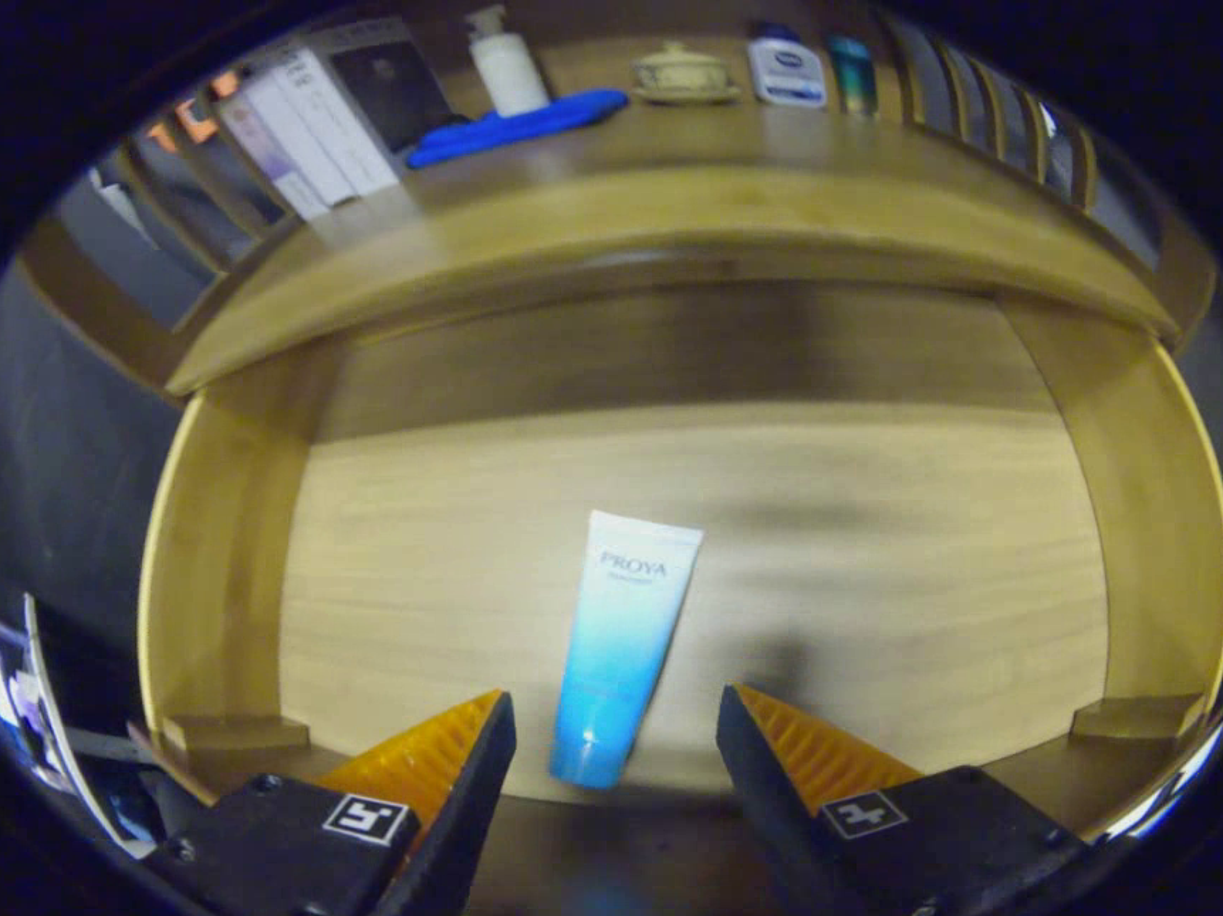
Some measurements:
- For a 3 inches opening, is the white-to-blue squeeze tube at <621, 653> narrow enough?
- Yes
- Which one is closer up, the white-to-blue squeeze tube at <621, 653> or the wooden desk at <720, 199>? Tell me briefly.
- It looks like the wooden desk is nearer.
